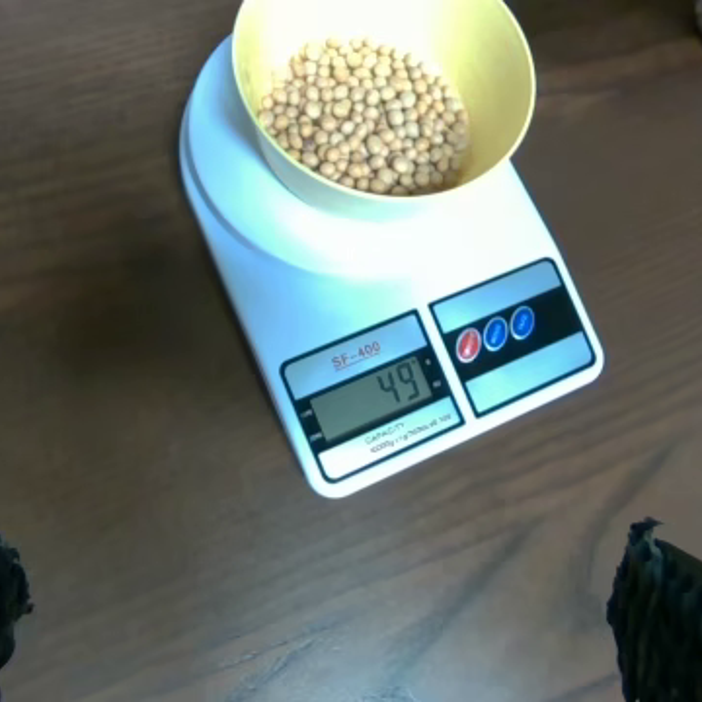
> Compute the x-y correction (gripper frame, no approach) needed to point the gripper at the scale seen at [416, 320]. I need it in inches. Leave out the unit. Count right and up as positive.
[1.6, -1.5]
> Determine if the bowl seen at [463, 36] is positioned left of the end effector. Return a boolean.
False
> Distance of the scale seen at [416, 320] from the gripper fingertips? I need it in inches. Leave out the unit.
7.7
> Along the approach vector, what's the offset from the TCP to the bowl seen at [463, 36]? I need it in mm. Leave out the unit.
235
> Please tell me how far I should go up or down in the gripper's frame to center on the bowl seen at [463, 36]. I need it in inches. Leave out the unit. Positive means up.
2.9
